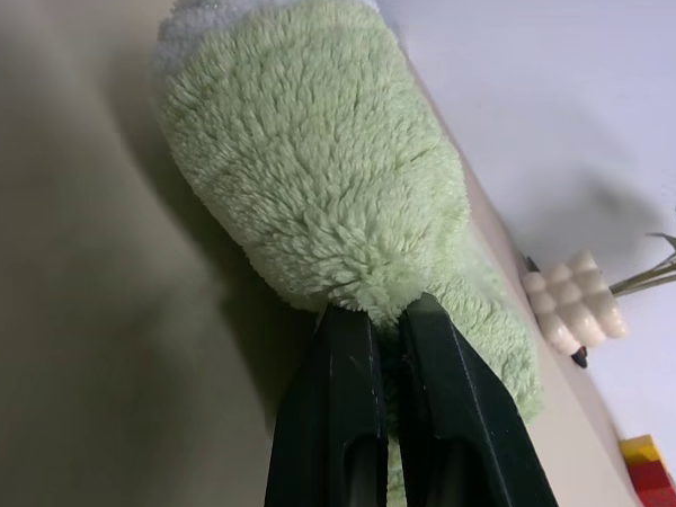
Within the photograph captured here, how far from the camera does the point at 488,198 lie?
0.633 m

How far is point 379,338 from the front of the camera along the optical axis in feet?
0.242

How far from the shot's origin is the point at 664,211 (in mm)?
568

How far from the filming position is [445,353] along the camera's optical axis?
0.224ft

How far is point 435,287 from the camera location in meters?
0.088

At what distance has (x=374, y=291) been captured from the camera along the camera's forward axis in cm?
7.6

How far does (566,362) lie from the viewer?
21.30 inches

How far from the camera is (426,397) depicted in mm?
63

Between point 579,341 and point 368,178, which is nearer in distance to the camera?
point 368,178

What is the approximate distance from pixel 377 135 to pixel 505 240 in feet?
1.762

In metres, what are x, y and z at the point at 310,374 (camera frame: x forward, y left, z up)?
(0.066, 0.004, -0.018)

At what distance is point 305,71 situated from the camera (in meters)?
0.081

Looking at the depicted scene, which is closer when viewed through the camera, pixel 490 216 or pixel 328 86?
pixel 328 86

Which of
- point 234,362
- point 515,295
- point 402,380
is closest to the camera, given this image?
point 402,380

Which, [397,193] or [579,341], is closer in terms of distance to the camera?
[397,193]

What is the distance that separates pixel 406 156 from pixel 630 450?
671mm

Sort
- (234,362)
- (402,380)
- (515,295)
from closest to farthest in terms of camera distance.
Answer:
(402,380)
(234,362)
(515,295)

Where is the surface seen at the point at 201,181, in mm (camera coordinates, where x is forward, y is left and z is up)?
(85, 26, 14)

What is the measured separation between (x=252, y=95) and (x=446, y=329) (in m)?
0.053

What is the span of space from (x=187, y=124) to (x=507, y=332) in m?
0.084

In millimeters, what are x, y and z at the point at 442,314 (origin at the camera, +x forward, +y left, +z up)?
(74, -17, -10)

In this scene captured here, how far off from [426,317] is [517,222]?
61.3cm
